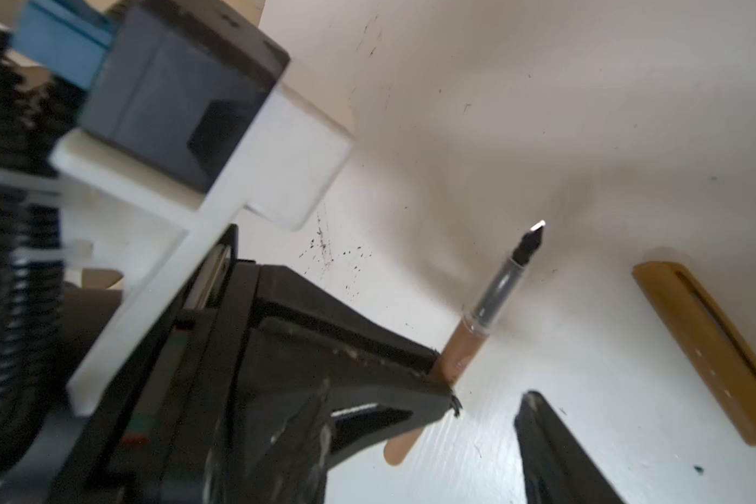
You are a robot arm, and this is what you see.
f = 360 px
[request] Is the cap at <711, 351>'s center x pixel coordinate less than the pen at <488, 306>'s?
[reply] No
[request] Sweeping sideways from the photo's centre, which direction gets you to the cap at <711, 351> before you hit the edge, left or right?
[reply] Right
